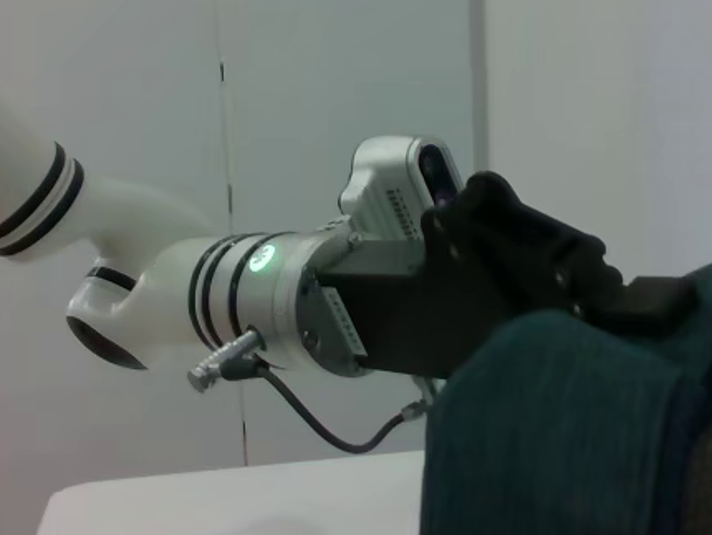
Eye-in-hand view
Pick the nearer of the surface at (226, 323) and the surface at (527, 472).
A) the surface at (527, 472)
B) the surface at (226, 323)
A) the surface at (527, 472)
Which object has the greater depth, the surface at (375, 83) or the surface at (277, 333)?
A) the surface at (277, 333)
B) the surface at (375, 83)
B) the surface at (375, 83)
From where the camera stands, is the surface at (197, 275) or the surface at (50, 110) closer?
A) the surface at (197, 275)
B) the surface at (50, 110)
A) the surface at (197, 275)
Looking at this photo, what's the depth of the surface at (181, 262)?
A) 17.6 in
B) 35.3 in
A) 17.6 in
Please determine how far apart the surface at (226, 323) and the surface at (527, 472) are.
A) 8.0 in
B) 4.8 in
A) 8.0 in
Using depth, how far is the surface at (50, 110) from the surface at (375, 83)?
A) 18.5 in
B) 145.7 in
C) 36.9 in
D) 73.3 in
A) 18.5 in
